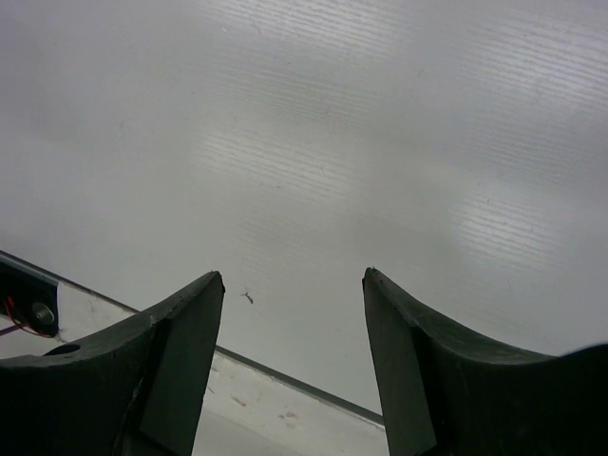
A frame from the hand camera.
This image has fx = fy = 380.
<question>which is deeper the spot at pixel (x=52, y=125) or the spot at pixel (x=293, y=82)</question>
<answer>The spot at pixel (x=52, y=125) is farther.</answer>
<question>I wonder if the spot at pixel (x=244, y=190) is further away from the camera than the spot at pixel (x=47, y=161). Reply YES or NO.</question>
<answer>NO</answer>
<question>The spot at pixel (x=244, y=190) from the spot at pixel (x=47, y=161), distance in inches?</question>
<answer>roughly 8.0 inches</answer>
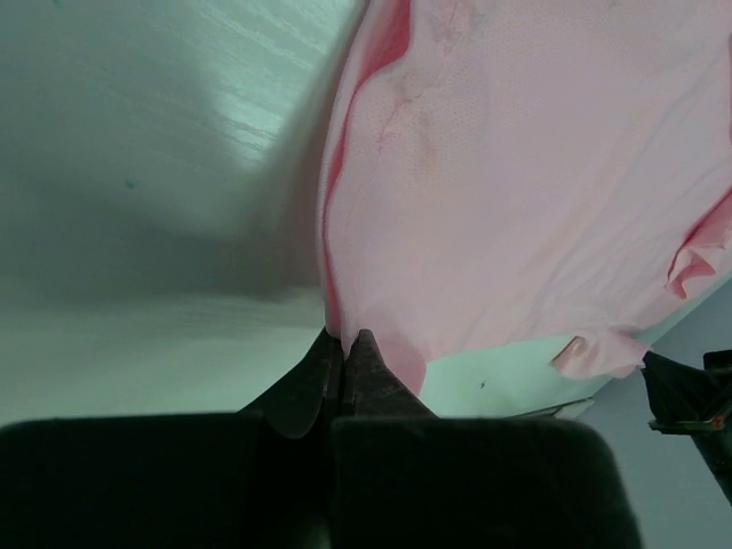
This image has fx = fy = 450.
<question>which is deeper the spot at pixel (x=231, y=341) or the spot at pixel (x=62, y=104)</question>
<answer>The spot at pixel (x=231, y=341) is farther.</answer>
<question>I wonder if the spot at pixel (x=598, y=138) is further away from the camera than the spot at pixel (x=1, y=225). Reply YES or NO.</question>
<answer>YES</answer>
<question>The spot at pixel (x=231, y=341) from the spot at pixel (x=420, y=220), distance in inches?</question>
<answer>roughly 3.0 inches</answer>
